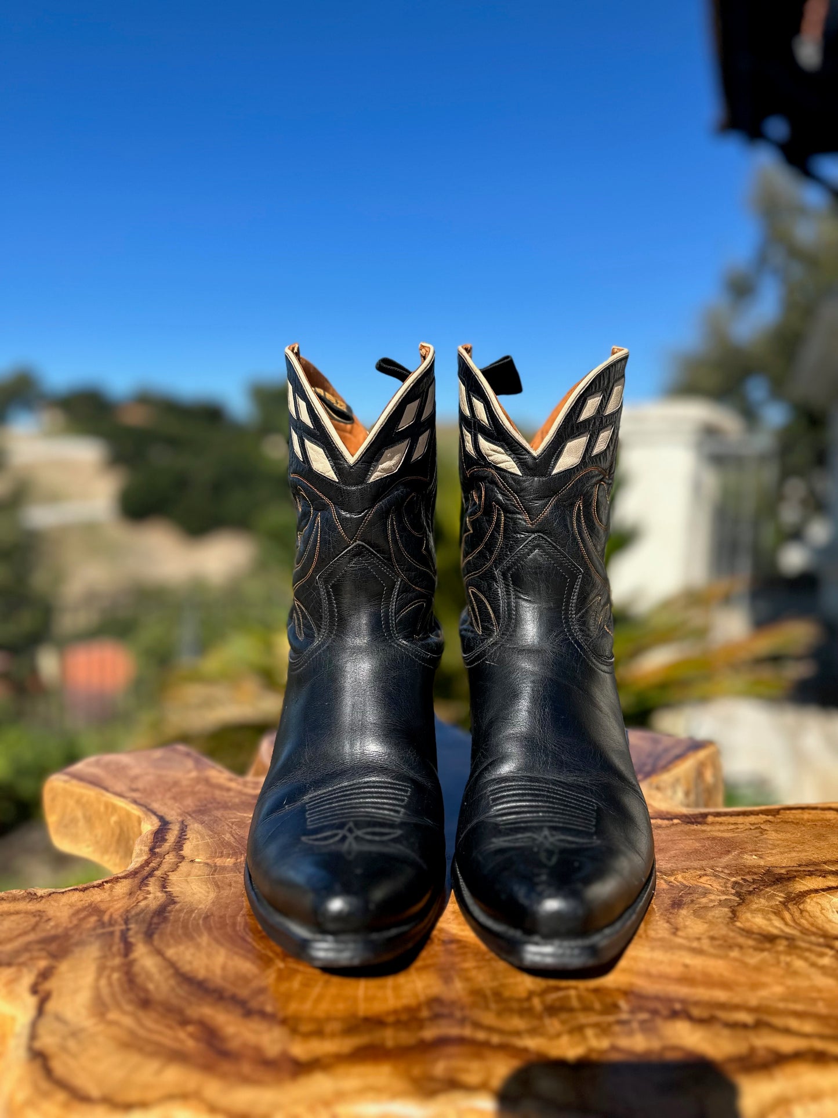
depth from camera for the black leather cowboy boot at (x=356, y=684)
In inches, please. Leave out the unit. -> 17
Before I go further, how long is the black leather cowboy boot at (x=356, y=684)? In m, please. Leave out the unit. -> 0.28
